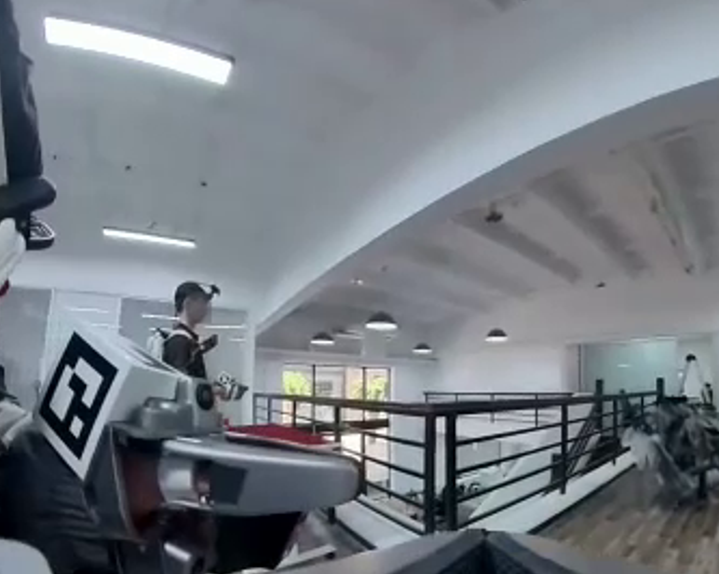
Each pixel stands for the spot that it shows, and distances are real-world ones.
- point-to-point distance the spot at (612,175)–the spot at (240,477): 4.18 metres
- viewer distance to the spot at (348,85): 2.96 metres
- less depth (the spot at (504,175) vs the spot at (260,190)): the spot at (504,175)
